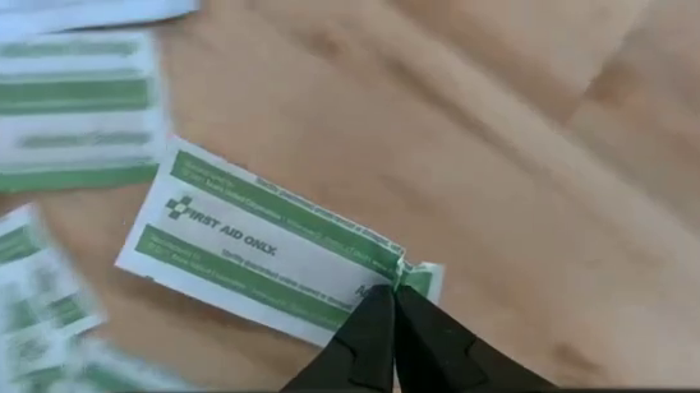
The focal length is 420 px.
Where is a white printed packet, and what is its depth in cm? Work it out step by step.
Pixel: (231, 241)
Opposite edges: (258, 320), (312, 203)
Span in the image = sqrt((312 - 258)^2 + (320 - 203)^2) = 129 px
Physical span ≈ 3.3 cm
Distance from the camera = focal length * physical span / span in the image = 420 * 3.3 / 129 = 10.7 cm
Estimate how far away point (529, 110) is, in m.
0.097
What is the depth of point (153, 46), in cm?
8.8
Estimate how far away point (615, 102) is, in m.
0.098
